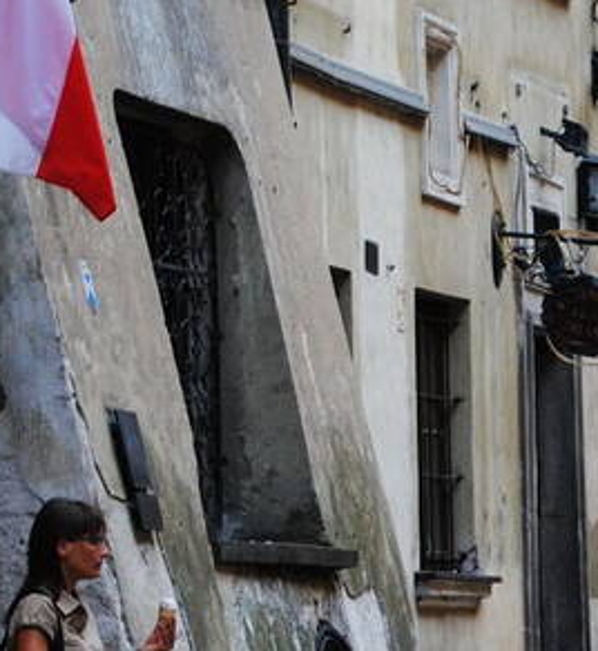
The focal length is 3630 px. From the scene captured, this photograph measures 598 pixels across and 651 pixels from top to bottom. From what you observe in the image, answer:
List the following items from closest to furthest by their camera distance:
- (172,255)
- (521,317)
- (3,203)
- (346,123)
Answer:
(3,203), (172,255), (346,123), (521,317)

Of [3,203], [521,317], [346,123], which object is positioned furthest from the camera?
[521,317]

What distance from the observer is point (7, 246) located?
37.5ft

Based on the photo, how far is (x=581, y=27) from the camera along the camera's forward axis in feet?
68.9

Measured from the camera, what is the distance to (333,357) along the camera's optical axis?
14283 mm

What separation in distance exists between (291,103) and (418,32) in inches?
102

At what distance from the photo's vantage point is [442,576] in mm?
17437

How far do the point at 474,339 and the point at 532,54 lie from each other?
2.17 metres

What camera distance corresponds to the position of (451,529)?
721 inches

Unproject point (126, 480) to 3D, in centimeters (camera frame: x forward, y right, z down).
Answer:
(1171, -56, 50)

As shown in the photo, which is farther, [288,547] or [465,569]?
[465,569]

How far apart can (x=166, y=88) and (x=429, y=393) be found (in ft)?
17.3

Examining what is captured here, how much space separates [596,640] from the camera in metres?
20.9

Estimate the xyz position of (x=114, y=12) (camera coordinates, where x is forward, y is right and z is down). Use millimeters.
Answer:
(12733, -644, -1097)

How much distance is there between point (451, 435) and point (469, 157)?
1421mm

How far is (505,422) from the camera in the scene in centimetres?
1899

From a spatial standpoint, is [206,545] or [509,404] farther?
[509,404]

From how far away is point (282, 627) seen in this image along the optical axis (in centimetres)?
1302

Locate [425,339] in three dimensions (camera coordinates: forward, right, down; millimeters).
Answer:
(18165, 630, 73)

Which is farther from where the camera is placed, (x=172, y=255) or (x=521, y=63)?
(x=521, y=63)

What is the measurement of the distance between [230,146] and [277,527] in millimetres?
1459

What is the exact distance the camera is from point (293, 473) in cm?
1376

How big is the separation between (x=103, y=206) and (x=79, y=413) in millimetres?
1244
